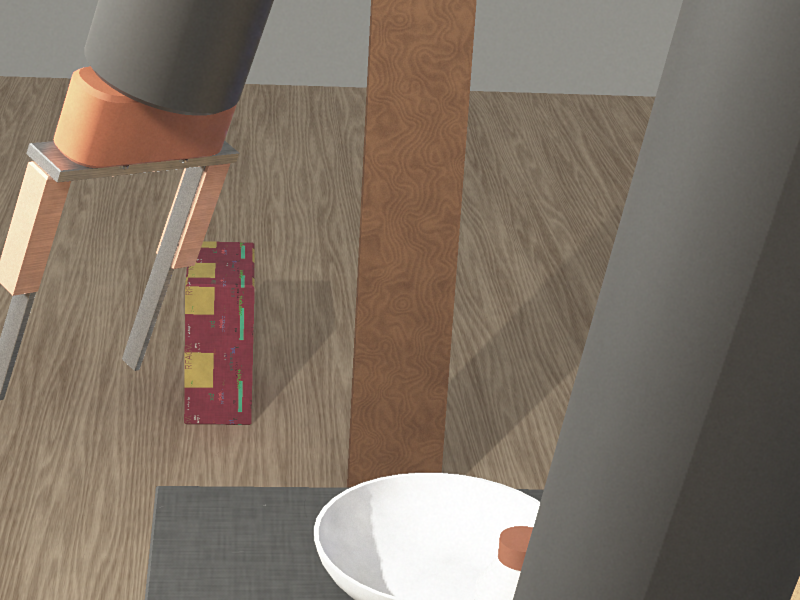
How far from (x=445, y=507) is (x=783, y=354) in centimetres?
80.0

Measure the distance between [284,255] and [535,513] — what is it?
3033mm

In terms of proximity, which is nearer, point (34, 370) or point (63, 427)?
point (63, 427)

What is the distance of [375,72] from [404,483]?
1.670 m

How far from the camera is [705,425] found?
44.9cm

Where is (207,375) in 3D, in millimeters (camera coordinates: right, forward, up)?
(-369, 3315, -145)

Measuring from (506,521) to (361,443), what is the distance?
188.2 cm

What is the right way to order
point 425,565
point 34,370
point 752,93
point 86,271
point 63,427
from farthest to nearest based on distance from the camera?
point 86,271, point 34,370, point 63,427, point 425,565, point 752,93

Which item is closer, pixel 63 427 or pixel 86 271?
pixel 63 427

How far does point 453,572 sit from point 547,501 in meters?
0.679

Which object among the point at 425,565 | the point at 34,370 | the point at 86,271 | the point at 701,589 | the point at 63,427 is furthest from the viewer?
the point at 86,271

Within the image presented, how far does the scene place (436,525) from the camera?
1215mm

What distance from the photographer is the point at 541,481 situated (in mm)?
3226

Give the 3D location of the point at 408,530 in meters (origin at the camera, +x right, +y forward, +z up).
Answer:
(0.006, 1.210, -0.161)

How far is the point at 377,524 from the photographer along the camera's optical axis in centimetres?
120.4

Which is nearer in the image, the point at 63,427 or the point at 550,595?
the point at 550,595

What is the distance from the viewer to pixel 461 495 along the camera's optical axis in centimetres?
122.2

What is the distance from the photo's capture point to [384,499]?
1213 millimetres

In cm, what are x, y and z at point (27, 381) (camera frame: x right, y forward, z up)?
(-75.1, 348.9, -16.4)

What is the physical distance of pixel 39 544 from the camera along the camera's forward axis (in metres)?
2.926

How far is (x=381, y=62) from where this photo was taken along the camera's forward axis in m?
2.806

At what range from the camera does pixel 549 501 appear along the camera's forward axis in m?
0.507

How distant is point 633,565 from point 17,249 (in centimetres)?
37.2
